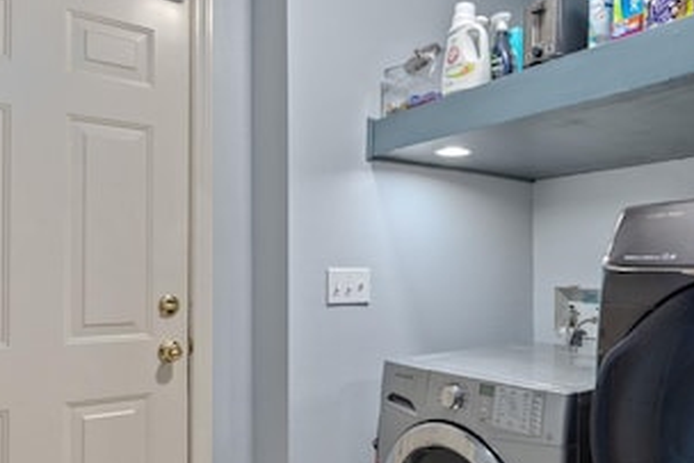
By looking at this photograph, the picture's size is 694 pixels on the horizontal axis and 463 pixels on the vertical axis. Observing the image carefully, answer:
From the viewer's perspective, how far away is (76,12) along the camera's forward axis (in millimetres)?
1835

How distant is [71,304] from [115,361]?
0.20 m

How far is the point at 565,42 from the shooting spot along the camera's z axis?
147 centimetres

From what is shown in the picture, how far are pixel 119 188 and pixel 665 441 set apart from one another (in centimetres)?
157

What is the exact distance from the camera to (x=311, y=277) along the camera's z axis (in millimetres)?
1855

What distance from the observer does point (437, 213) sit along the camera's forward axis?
82.8 inches

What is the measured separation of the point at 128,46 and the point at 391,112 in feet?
2.60

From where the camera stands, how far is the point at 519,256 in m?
2.30

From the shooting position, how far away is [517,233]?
2.31 metres

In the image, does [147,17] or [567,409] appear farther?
[147,17]

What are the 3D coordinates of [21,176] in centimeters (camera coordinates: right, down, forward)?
(-83, -14, 173)

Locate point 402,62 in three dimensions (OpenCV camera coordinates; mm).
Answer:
(211, -575, 2089)

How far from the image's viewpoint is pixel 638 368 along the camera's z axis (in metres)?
0.99

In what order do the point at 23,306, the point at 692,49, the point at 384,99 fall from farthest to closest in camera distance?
the point at 384,99, the point at 23,306, the point at 692,49

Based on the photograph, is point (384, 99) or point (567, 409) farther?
point (384, 99)

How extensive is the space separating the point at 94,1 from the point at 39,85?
0.98 ft

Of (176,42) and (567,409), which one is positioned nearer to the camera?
(567,409)

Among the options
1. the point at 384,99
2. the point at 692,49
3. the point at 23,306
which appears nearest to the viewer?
the point at 692,49

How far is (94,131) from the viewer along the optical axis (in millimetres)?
1832

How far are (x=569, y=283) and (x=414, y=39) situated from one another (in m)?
1.06

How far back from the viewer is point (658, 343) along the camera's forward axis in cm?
96

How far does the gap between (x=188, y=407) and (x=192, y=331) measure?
231mm

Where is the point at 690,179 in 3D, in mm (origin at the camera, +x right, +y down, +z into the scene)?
(1122, -170, 1812)
